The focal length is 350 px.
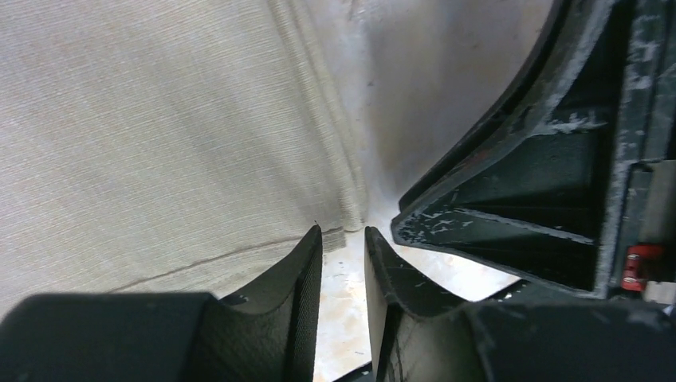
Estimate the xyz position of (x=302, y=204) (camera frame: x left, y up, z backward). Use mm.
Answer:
(20, -6, -170)

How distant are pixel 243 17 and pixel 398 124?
0.081 meters

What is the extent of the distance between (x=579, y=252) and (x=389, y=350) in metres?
0.084

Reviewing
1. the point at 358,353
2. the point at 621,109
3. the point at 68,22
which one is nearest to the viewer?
the point at 621,109

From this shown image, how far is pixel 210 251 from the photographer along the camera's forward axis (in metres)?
0.169

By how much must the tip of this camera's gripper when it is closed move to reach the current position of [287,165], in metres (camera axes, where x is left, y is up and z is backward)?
(0.026, 0.031, -0.012)

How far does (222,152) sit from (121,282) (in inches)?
3.26

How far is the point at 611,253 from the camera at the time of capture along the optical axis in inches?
4.11

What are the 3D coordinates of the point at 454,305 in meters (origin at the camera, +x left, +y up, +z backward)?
(-0.023, -0.024, -0.073)

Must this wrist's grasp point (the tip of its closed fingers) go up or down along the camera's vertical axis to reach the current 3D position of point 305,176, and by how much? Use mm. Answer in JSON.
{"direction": "up", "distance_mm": 26}

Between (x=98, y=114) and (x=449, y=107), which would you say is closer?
(x=98, y=114)

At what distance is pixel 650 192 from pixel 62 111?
0.655 ft

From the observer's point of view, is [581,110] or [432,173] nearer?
[581,110]

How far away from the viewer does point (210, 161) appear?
15.3cm

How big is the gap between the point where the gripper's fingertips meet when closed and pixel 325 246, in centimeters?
3.5

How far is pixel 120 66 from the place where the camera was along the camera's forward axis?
13.3cm

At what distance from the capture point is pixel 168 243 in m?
0.163

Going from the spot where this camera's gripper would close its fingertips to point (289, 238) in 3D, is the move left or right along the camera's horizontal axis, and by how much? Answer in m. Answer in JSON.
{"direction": "left", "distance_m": 0.027}

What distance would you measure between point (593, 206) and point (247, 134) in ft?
0.438

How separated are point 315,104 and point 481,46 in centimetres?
8.3

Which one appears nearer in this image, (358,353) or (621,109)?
(621,109)

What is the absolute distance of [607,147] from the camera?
94 millimetres

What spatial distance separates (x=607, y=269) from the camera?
0.354ft

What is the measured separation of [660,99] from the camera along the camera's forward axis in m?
0.079

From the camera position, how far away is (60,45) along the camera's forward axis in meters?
0.126

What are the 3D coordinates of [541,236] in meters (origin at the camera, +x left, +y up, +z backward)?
(-0.074, -0.017, -0.127)

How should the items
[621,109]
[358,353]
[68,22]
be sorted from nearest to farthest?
[621,109] → [68,22] → [358,353]
